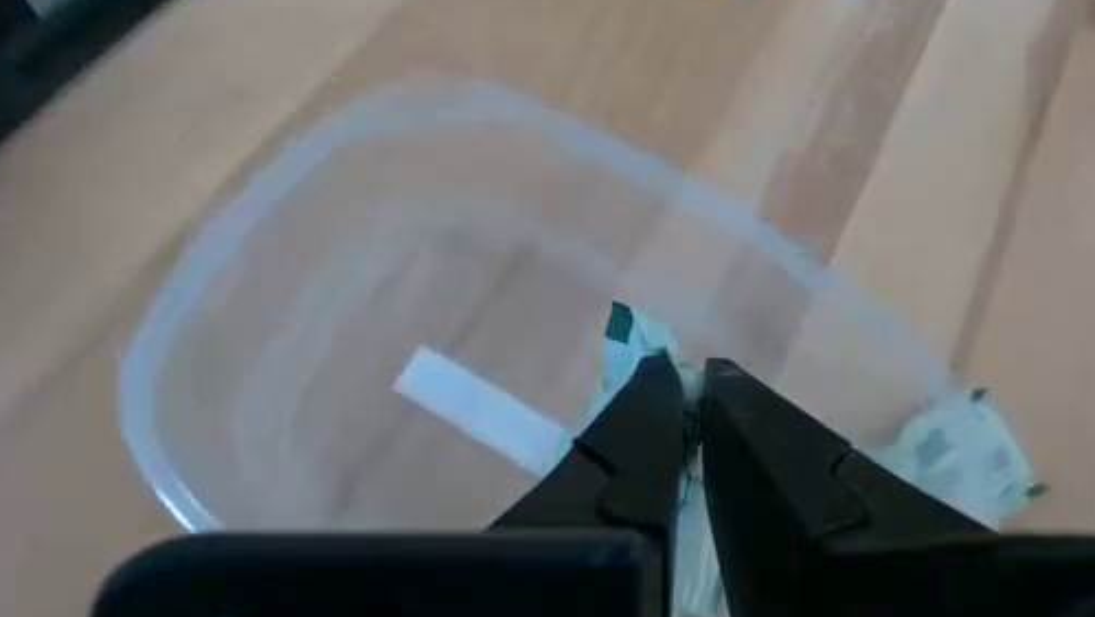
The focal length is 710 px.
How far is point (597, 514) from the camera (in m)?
0.060
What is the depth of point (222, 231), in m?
0.160
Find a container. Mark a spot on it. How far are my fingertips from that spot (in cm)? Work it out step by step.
Where the fingertips would meet: pixel (685, 387), depth ≈ 10.9 cm
Container: pixel (429, 249), depth ≈ 16.9 cm
Forward = object depth - fingertip depth = 16.9 - 10.9 = 6.0 cm
Right of the fingertips ≈ -5.5 cm
Down from the fingertips ≈ -2.3 cm
Total distance = √(forward² + right² + down²) = √(6.0² + (-5.5)² + (-2.3)²) = 8.5 cm
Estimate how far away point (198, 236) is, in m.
0.159
